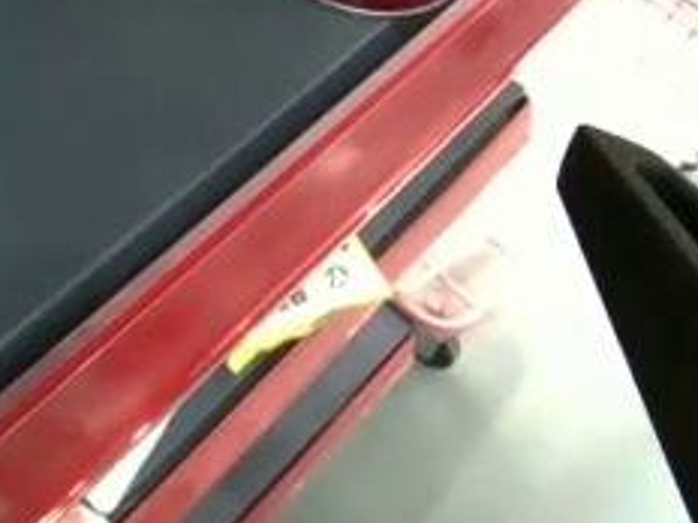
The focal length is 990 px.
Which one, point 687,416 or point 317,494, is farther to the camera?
point 317,494

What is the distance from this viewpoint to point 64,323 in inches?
8.53

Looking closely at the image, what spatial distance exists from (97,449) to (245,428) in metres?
0.457

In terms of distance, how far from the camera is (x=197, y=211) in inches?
9.47

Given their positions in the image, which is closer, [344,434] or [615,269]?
[615,269]

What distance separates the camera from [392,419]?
1269 millimetres

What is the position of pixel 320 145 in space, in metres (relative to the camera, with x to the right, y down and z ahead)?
(-0.008, -0.030, 0.265)

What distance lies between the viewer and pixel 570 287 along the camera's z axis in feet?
4.801

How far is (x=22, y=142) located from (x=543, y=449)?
3.842 feet

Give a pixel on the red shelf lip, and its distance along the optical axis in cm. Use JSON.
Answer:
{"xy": [359, 184], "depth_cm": 29.0}

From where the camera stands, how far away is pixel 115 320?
22.1cm

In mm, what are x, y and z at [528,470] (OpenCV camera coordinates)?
(208, 255, 1313)

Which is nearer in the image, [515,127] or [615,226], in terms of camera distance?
[615,226]

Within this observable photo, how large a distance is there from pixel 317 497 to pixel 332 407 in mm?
129

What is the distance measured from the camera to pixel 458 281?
4.265ft

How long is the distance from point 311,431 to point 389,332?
0.507 feet

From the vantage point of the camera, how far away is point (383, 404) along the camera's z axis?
1272mm

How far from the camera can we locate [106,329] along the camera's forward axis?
21.9cm
